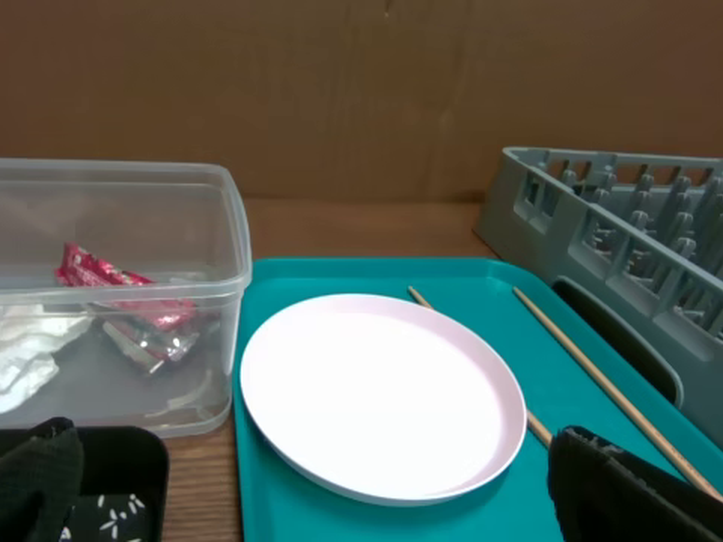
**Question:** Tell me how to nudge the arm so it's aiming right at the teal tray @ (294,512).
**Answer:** Needs 0.012 m to the left and 0.154 m down to point at the teal tray.

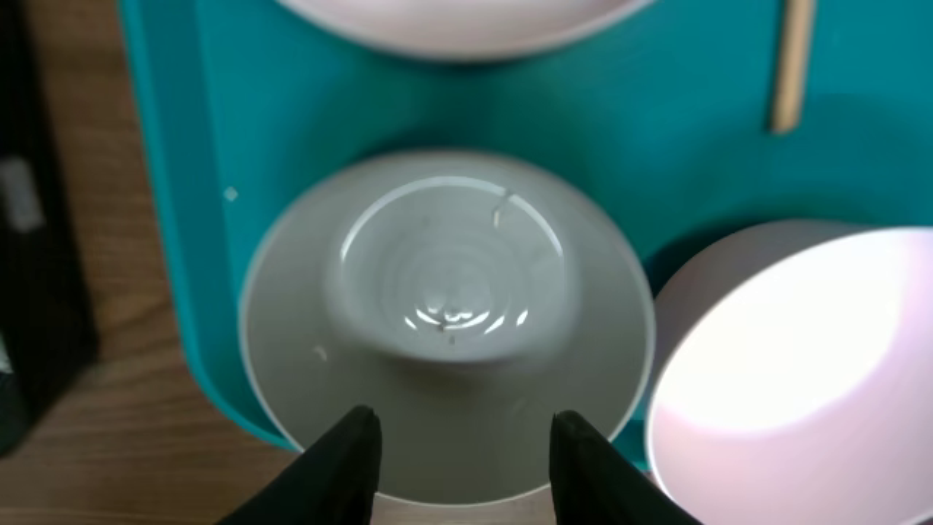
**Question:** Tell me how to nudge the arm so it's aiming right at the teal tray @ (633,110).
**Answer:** Needs 0.056 m to the right and 0.049 m up to point at the teal tray.

